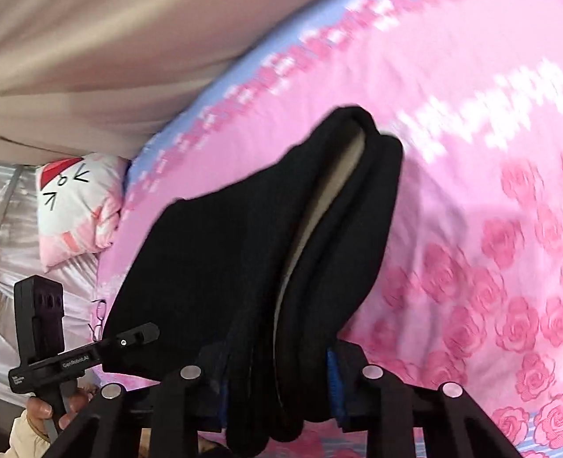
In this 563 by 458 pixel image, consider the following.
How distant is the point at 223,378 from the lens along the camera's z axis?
0.077 meters

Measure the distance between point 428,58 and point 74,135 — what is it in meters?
0.892

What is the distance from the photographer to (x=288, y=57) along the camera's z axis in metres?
0.412

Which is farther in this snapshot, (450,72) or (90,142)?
(90,142)

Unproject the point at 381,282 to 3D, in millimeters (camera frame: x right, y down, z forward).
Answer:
(77, 40, 198)

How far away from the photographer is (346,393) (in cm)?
6.9

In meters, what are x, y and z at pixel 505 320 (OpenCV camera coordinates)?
(0.147, 0.056, 0.126)

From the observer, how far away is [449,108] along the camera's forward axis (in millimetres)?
197

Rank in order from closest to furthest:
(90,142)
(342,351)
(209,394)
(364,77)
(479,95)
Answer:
1. (209,394)
2. (342,351)
3. (479,95)
4. (364,77)
5. (90,142)

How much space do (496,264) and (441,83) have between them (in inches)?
7.13

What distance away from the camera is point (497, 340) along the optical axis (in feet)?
0.412

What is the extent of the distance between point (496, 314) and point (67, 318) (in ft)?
3.638

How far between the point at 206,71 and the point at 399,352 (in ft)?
2.086

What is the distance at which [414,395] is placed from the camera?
0.067 meters

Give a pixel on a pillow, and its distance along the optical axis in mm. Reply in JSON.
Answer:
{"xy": [76, 206], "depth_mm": 695}

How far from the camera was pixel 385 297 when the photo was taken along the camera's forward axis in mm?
191

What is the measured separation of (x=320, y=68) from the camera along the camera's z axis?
34.2 cm

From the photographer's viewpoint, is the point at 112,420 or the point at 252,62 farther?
the point at 252,62
